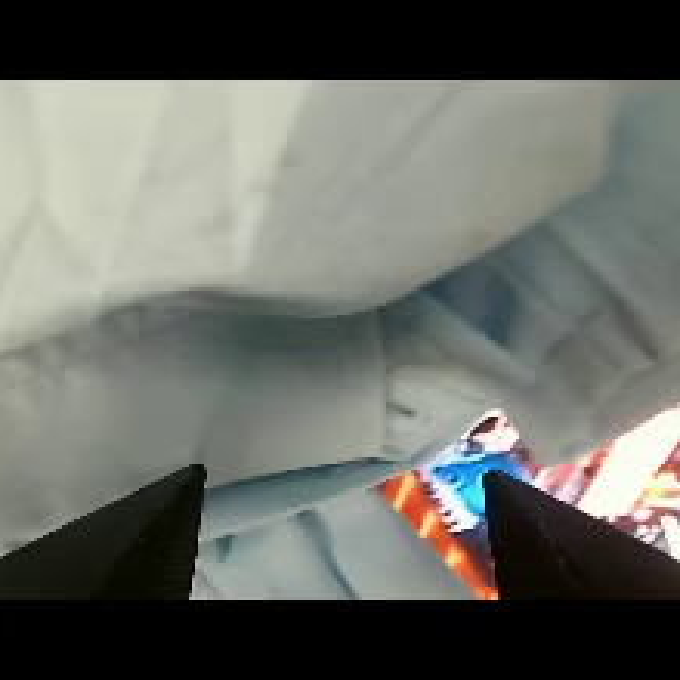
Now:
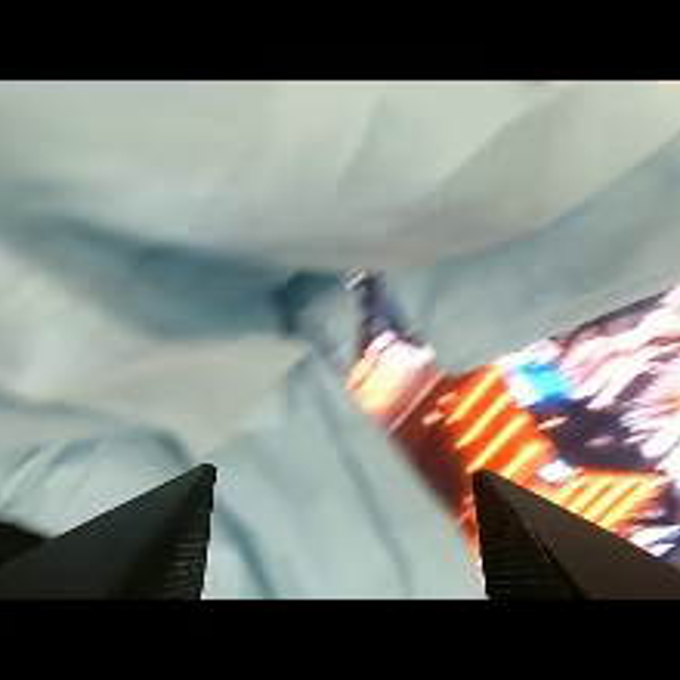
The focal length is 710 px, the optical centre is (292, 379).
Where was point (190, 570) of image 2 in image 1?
on the gripper
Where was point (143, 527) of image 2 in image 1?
on the gripper
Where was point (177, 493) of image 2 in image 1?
on the gripper
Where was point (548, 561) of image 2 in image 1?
on the gripper
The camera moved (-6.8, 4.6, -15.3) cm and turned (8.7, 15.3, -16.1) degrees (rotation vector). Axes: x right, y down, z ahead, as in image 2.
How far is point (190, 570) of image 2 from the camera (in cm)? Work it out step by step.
In image 1: it moves with the camera, so can't triangulate
Depth ≈ 15.3 cm
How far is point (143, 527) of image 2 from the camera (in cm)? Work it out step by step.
In image 1: it moves with the camera, so can't triangulate
Depth ≈ 12.7 cm
